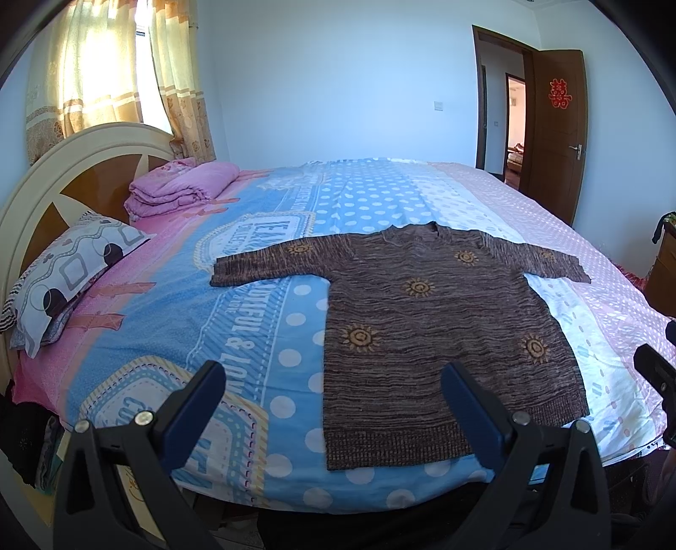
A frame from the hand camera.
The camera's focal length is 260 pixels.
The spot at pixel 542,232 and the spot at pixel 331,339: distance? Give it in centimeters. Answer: 73cm.
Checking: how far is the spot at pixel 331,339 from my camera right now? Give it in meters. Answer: 0.35m.
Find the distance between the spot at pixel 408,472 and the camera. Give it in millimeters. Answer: 214mm.
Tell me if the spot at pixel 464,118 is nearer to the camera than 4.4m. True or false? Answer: True.
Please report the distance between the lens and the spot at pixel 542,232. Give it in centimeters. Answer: 58cm.
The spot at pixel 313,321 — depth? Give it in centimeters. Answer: 39cm.
